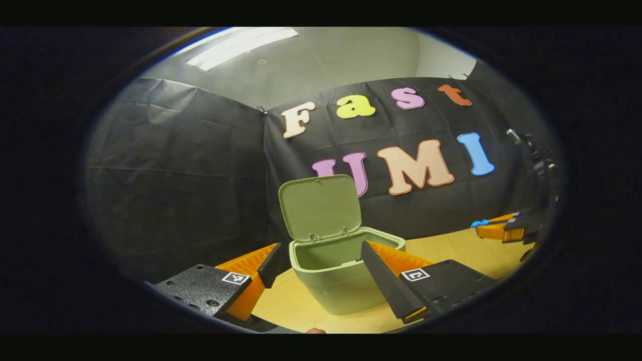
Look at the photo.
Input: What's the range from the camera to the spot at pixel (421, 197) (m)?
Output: 0.678
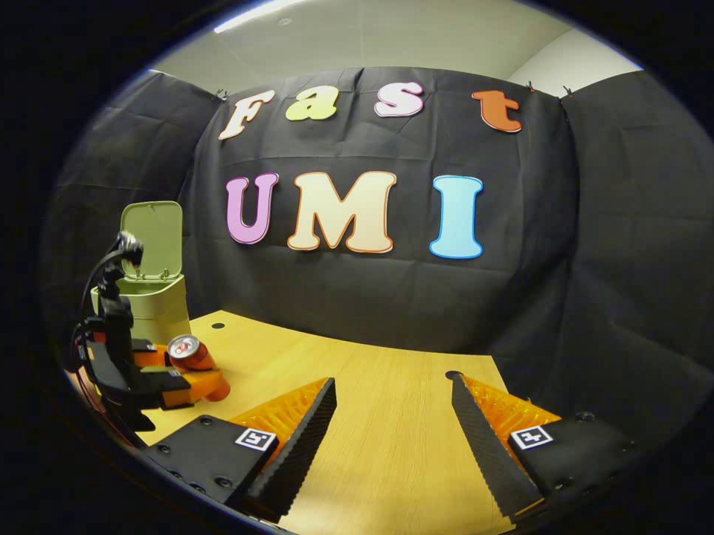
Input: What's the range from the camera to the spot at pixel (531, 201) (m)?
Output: 0.600
